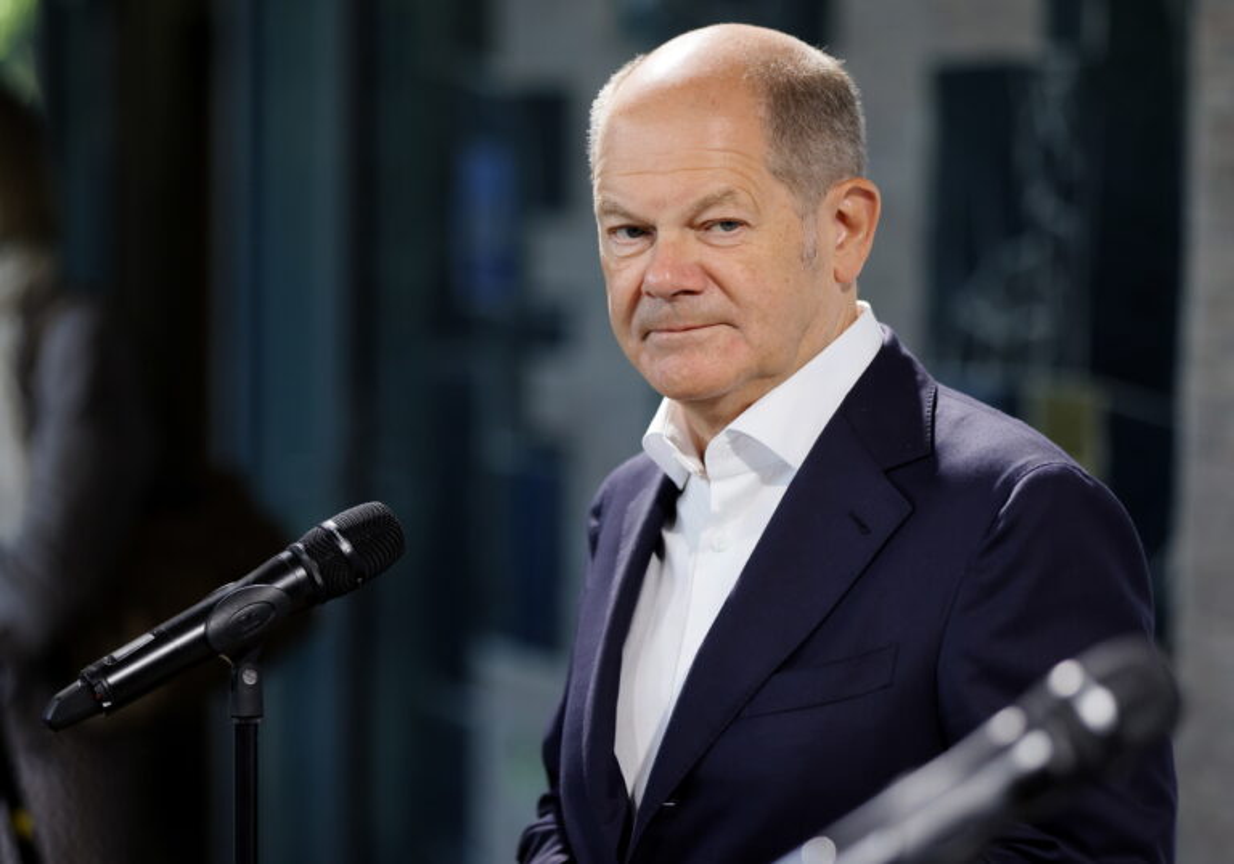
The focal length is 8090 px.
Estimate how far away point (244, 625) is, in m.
4.865
